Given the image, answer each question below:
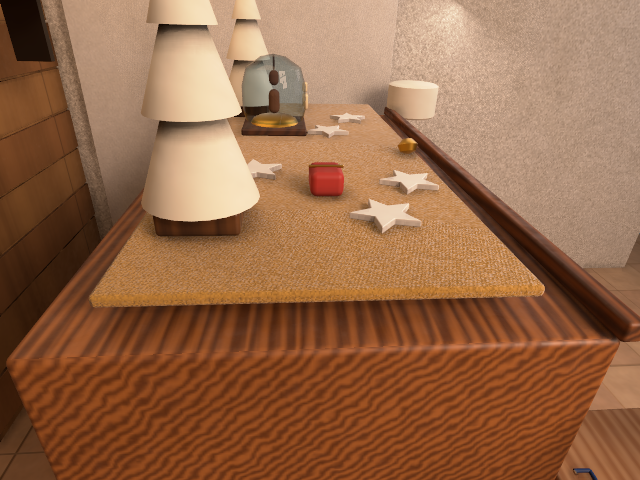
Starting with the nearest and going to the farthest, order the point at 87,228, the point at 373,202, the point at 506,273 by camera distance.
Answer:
1. the point at 506,273
2. the point at 373,202
3. the point at 87,228

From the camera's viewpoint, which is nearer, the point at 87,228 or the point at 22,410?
the point at 22,410

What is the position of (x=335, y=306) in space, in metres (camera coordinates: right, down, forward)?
(0.030, 0.130, 0.817)

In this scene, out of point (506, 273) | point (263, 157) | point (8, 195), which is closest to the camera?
point (506, 273)

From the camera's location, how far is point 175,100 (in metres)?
0.767

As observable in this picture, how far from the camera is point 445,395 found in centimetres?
78.5

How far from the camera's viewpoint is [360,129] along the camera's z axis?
1811 mm

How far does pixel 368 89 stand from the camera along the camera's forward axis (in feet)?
8.534

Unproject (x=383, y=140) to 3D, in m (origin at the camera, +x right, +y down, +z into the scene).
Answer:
(0.253, -0.396, 1.659)

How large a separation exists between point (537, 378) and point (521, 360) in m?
0.065

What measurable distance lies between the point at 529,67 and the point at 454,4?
0.656m

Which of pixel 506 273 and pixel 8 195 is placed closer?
pixel 506 273

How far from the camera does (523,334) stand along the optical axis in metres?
0.760

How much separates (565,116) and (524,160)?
1.235ft

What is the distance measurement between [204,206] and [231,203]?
0.184 feet

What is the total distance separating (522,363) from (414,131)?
4.495ft

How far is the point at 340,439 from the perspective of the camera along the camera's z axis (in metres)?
0.821

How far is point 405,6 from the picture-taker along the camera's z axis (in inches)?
97.30

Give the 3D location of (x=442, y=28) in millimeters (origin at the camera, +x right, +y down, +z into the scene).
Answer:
(747, -1290, 2544)

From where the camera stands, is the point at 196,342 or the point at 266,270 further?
the point at 266,270

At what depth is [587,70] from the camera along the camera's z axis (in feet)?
8.967

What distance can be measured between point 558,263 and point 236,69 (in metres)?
1.555

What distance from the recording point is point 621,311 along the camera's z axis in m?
0.755
